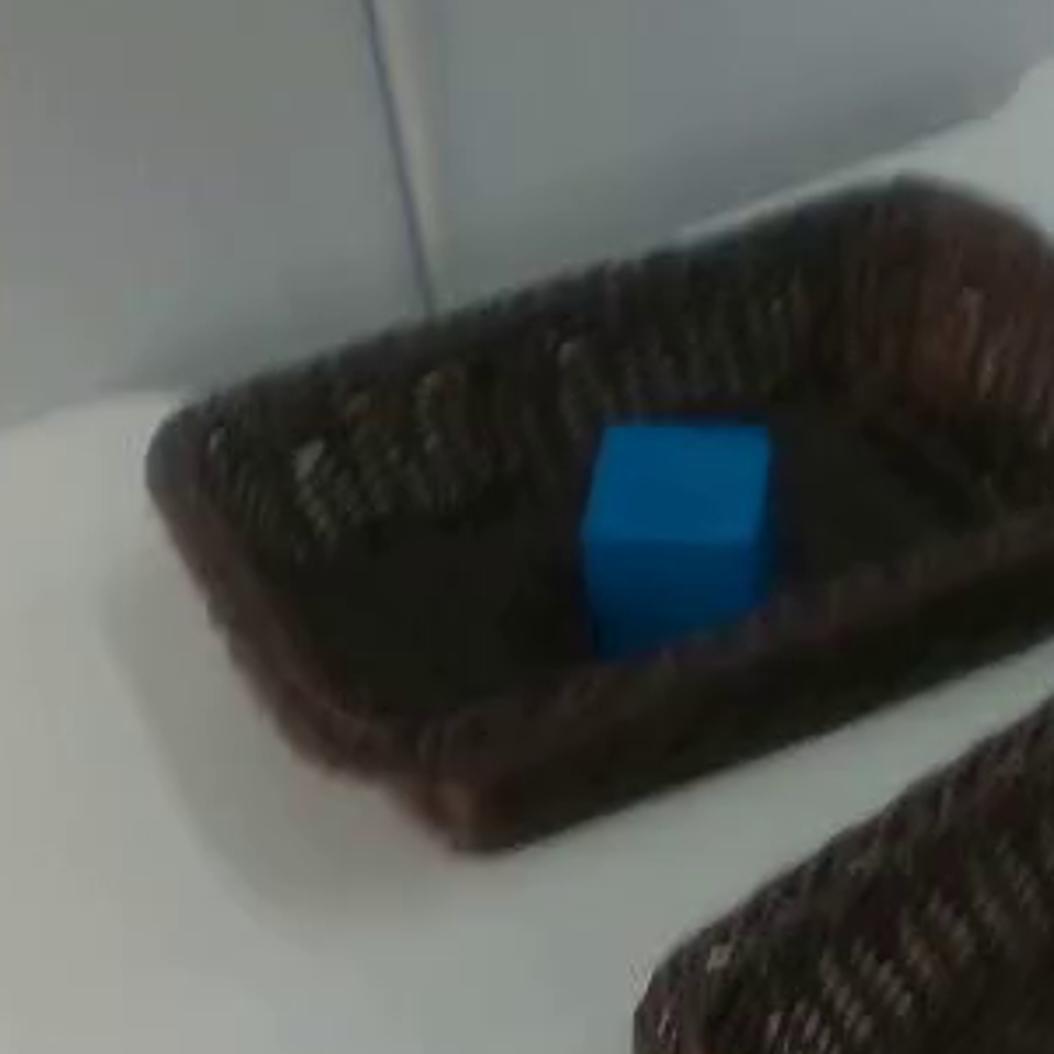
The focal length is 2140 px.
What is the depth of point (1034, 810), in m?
0.528
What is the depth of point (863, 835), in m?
0.509
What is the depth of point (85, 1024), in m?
0.567
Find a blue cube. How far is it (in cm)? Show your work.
Position in the image: (677, 530)
Endpoints: (583, 539), (772, 539)
Apparent size = 772 - 583 = 189 px
Physical size ≈ 5.3 cm
Depth = focal length * physical size / apparent size = 2140 * 5.3 / 189 = 60.0 cm
